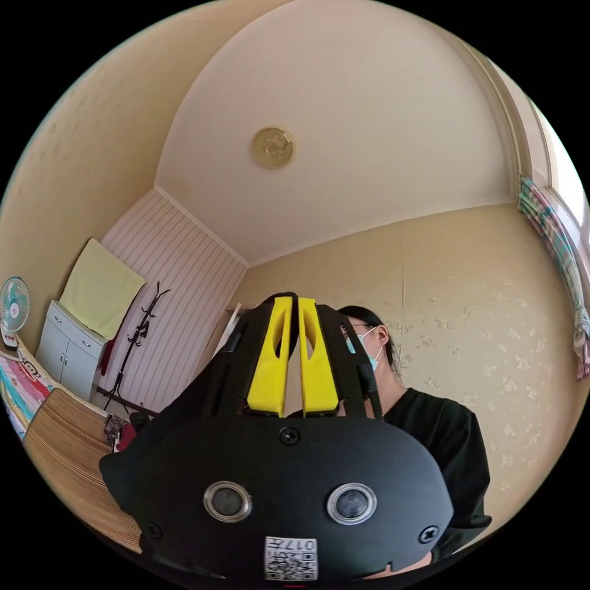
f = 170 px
- How far does the camera sit from the spot at pixel (343, 429) in centimetres?
- About 4.8 cm
- What's the camera's distance to the spot at pixel (148, 346) in centimetres?
- About 173.8 cm
- Find out if the spot at pixel (323, 428) is farther than 2 cm from the camera
- Yes
- In the actual world, the spot at pixel (148, 346) is how far from the spot at pixel (364, 432) in centimetres?
- About 271.6 cm
- From where this photo was taken, how far away is the spot at pixel (364, 432) in centimetres?
- About 4.6 cm
- What's the camera depth reading for the spot at pixel (353, 432) in centimetres?
- About 4.7 cm
- What depth would a depth sensor at the camera report for the spot at pixel (270, 432) in centimetres?
- About 4.7 cm
- Tell me how far it is between the spot at pixel (353, 432) and the spot at pixel (343, 429). [centimetres]
- About 0.4 cm
